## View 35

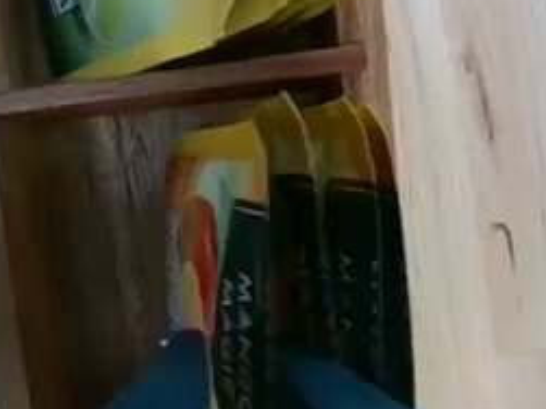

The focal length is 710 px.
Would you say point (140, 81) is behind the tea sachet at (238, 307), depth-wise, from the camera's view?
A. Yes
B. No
A. Yes
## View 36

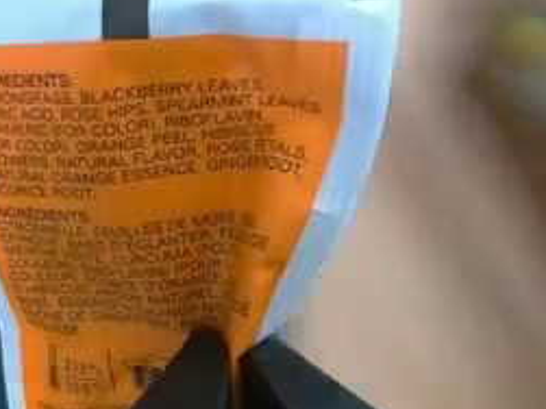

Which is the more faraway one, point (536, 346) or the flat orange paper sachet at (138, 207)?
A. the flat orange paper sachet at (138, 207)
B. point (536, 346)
B. point (536, 346)
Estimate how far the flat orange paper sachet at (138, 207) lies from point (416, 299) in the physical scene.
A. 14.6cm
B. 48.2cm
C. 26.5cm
C. 26.5cm
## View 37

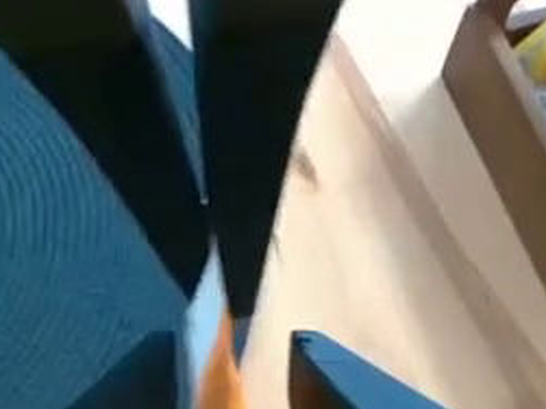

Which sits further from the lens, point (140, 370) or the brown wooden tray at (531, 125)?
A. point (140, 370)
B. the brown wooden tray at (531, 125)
B. the brown wooden tray at (531, 125)
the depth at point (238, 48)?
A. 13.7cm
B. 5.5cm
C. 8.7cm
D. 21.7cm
C. 8.7cm
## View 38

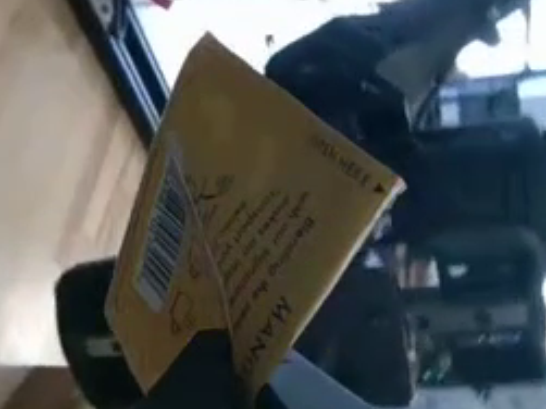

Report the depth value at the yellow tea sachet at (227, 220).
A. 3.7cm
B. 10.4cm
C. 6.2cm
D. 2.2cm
B. 10.4cm
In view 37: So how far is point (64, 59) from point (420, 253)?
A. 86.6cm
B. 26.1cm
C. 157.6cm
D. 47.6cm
B. 26.1cm
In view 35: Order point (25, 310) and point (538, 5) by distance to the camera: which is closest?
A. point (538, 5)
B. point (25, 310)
B. point (25, 310)
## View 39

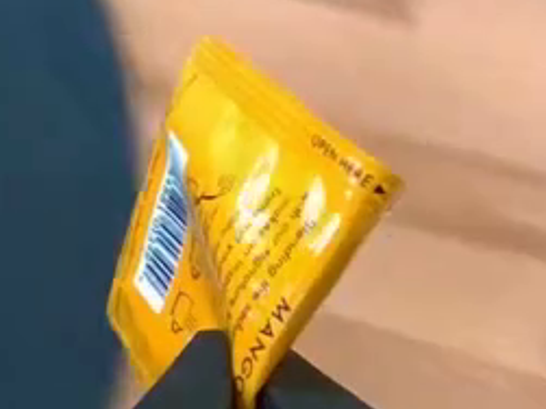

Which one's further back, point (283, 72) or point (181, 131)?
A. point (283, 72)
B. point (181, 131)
A. point (283, 72)
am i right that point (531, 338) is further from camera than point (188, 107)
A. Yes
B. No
A. Yes
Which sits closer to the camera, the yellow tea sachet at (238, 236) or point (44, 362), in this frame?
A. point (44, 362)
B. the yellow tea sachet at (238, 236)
B. the yellow tea sachet at (238, 236)
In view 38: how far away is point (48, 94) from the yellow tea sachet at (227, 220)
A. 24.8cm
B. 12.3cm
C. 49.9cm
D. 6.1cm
C. 49.9cm
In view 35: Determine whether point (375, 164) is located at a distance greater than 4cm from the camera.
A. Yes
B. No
A. Yes
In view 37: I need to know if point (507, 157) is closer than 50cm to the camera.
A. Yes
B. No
A. Yes
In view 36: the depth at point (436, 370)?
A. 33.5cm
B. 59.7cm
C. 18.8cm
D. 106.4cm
A. 33.5cm
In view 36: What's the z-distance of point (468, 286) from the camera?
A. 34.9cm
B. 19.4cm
A. 34.9cm
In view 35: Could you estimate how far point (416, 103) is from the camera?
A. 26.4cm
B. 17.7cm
B. 17.7cm
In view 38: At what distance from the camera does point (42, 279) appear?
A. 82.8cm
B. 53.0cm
B. 53.0cm
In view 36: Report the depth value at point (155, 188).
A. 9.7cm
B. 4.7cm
A. 9.7cm
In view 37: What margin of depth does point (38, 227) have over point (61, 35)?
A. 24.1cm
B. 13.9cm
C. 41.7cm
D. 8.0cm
A. 24.1cm
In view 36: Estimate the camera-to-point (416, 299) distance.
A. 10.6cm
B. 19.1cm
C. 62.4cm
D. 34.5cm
D. 34.5cm
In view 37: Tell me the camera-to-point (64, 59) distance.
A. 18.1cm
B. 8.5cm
B. 8.5cm
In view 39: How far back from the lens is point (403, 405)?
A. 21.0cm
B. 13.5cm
A. 21.0cm
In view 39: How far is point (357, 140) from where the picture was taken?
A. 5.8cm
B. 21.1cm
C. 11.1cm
B. 21.1cm
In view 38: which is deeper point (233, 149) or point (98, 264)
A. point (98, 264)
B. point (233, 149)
A. point (98, 264)
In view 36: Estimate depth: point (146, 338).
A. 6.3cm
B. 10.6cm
B. 10.6cm
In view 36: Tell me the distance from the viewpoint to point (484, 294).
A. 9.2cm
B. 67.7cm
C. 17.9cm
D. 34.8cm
D. 34.8cm
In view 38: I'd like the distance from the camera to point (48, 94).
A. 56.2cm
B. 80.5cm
A. 56.2cm
